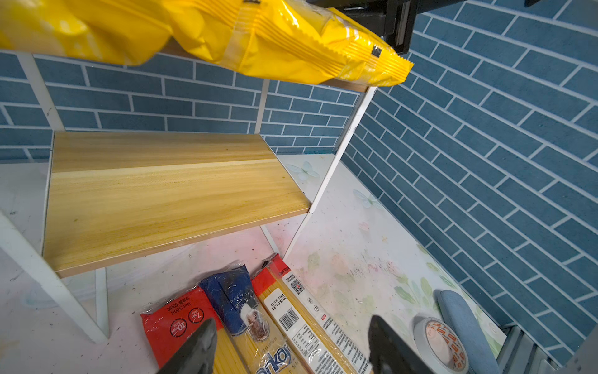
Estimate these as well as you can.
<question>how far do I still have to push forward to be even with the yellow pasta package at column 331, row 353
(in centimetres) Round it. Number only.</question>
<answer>12</answer>
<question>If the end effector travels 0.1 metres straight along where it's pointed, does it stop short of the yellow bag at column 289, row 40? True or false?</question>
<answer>false</answer>
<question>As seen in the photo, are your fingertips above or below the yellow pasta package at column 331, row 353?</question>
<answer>above</answer>
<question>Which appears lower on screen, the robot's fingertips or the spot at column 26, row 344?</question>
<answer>the spot at column 26, row 344</answer>
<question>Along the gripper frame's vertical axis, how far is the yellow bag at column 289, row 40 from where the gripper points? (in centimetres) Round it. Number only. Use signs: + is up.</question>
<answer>11</answer>
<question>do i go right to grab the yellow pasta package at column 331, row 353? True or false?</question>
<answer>true</answer>
